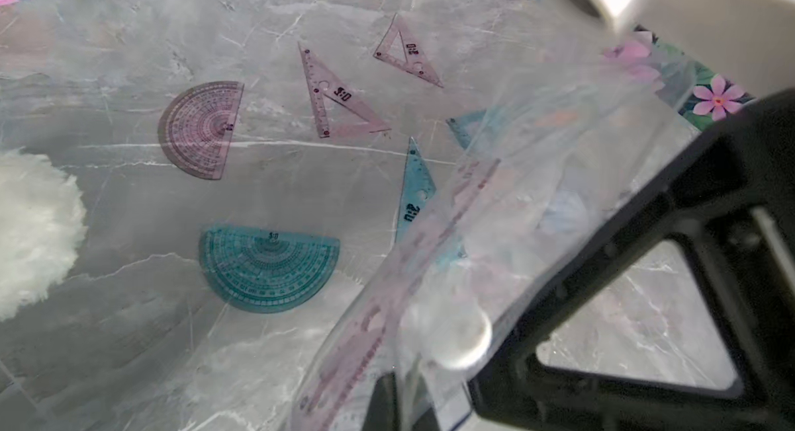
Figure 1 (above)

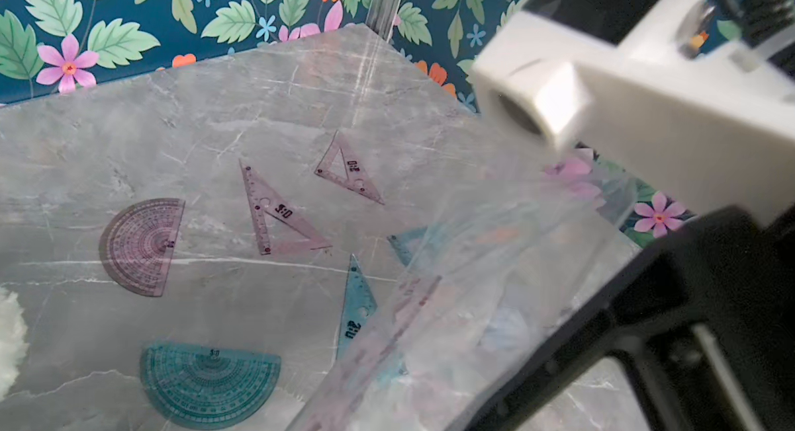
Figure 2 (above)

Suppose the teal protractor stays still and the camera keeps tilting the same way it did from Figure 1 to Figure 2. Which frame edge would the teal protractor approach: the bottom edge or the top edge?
The bottom edge
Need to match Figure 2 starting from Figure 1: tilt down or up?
Up
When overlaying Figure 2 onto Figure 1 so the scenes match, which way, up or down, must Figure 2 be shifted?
Up
